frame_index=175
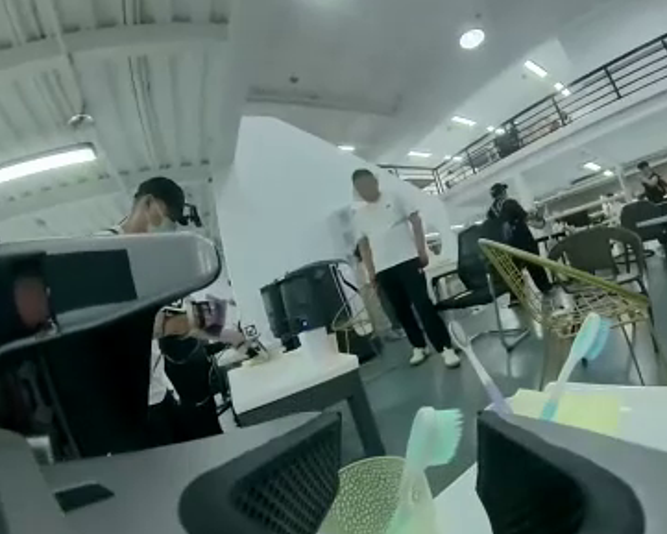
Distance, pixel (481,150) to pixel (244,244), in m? 5.30 m
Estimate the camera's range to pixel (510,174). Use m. 4.52 m
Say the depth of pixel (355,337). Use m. 2.41 m
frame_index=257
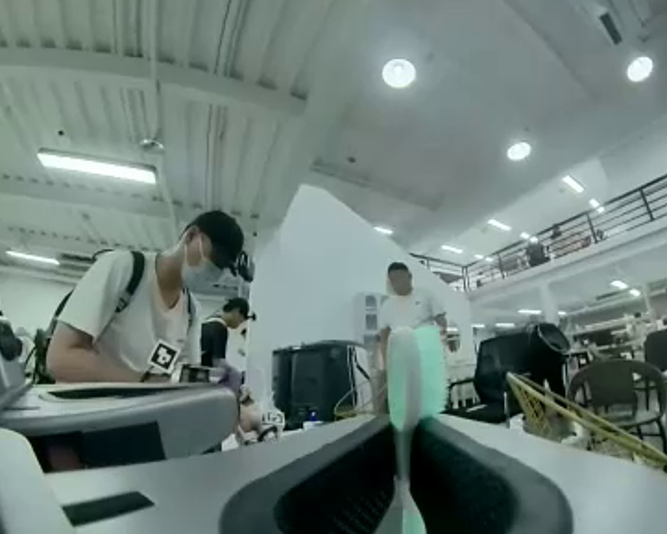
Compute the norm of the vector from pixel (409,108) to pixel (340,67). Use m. 3.86 m
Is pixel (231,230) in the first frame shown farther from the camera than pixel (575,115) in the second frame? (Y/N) N
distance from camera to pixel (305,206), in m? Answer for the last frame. 3.86 m
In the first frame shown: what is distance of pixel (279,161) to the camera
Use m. 3.60 m
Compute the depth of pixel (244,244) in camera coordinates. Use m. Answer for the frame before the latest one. 2.94 m
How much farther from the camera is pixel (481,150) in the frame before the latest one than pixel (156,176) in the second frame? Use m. 3.13 m
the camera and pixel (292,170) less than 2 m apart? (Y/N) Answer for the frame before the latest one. N
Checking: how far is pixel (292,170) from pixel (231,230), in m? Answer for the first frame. 1.29 m
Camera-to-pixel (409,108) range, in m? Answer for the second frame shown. 4.55 m
